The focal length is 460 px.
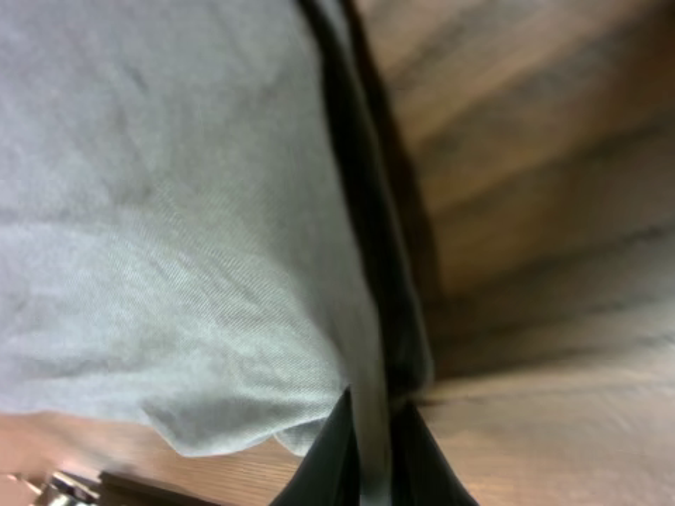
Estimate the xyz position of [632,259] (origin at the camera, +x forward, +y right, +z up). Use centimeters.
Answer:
(5.2, 3.6, -0.1)

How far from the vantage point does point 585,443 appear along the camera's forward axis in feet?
0.266

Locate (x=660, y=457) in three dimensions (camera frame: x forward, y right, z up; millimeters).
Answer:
(74, 56, -35)

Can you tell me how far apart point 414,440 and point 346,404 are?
19mm

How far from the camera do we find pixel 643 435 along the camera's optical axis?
7.1 centimetres

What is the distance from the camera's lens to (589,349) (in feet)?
0.210

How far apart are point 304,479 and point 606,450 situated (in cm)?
5.8

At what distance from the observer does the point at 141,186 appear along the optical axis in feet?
0.332

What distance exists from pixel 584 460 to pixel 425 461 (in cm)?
4.4

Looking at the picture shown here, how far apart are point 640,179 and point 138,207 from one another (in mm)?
97

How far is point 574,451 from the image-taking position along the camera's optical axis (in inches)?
3.34

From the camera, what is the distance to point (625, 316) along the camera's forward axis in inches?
2.26

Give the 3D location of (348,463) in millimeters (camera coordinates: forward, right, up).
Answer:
(66, 2, -30)

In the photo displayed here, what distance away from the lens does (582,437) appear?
80mm

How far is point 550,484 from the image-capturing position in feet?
0.329

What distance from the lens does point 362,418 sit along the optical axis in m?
0.085
